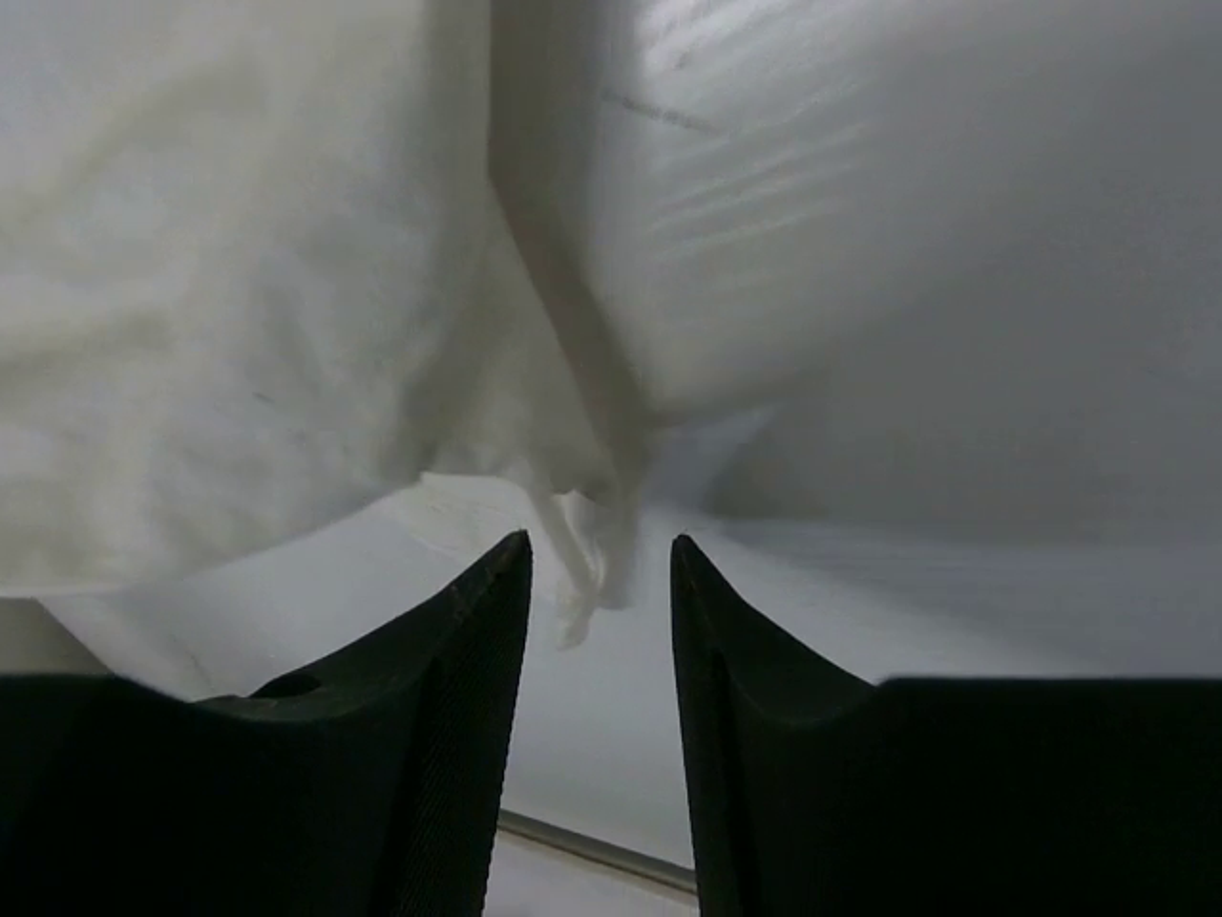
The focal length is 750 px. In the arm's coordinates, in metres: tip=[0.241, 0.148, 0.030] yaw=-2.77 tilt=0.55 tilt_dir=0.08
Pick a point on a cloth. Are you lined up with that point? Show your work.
Cloth: pixel (592, 553)
Spot straight below the gripper: (640, 498)
Offset right in the image ~ -0.012 m
Offset up in the image ~ -0.022 m
Image right, in the arm's axes = (cos(yaw), sin(yaw)) = (cos(-2.77), sin(-2.77)) = (-0.932, -0.363)
Image up, in the arm's axes = (-sin(yaw), cos(yaw)) = (0.363, -0.932)
Move = offset right * image right + offset up * image up = -0.012 * (-0.932, -0.363) + (-0.022) * (0.363, -0.932) = (0.003, 0.025) m
Goal = tip + move = (0.241, 0.148) + (0.003, 0.025) = (0.244, 0.173) m
Distance to move = sqrt(0.003**2 + 0.025**2) = 0.025 m
Lined up (within 0.02 m)? 0.025 >= 0.02, so no
